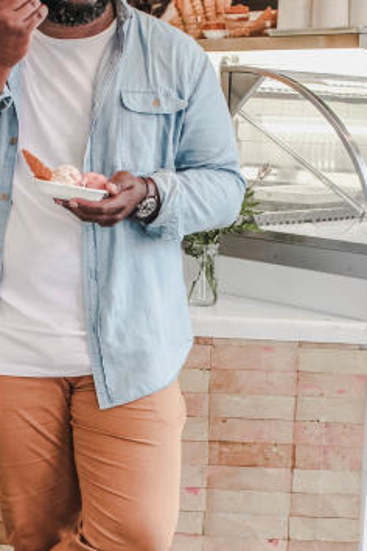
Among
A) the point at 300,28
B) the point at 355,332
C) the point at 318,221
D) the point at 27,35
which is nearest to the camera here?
the point at 27,35

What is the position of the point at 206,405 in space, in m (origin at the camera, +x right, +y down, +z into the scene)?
(0.06, 0.32, 2.44)

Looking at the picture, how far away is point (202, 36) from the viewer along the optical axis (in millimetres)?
4888

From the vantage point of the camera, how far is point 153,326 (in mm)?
2015

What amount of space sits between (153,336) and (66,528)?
51 cm

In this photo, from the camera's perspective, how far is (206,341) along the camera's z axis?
243 cm

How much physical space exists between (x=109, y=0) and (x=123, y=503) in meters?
1.05

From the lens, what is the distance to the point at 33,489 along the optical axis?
82.9 inches

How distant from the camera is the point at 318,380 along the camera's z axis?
241 cm

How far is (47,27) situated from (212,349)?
874mm

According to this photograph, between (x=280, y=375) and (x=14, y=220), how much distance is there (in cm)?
80

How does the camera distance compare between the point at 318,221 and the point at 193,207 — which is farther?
the point at 318,221

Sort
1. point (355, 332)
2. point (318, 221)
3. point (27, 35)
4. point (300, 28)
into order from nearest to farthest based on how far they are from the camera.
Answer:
1. point (27, 35)
2. point (355, 332)
3. point (318, 221)
4. point (300, 28)

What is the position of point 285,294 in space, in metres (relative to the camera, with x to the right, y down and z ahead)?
(0.27, 0.05, 2.60)

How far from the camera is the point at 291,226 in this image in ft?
9.25

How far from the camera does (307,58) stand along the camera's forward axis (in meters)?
5.25

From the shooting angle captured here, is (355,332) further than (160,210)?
Yes

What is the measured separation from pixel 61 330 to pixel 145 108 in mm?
483

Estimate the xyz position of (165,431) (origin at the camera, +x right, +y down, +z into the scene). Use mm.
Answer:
(-38, 332, 2067)

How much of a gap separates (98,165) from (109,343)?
1.18 feet

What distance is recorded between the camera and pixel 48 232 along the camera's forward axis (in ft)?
6.57

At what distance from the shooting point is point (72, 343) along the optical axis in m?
1.98

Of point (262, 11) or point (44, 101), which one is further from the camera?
point (262, 11)
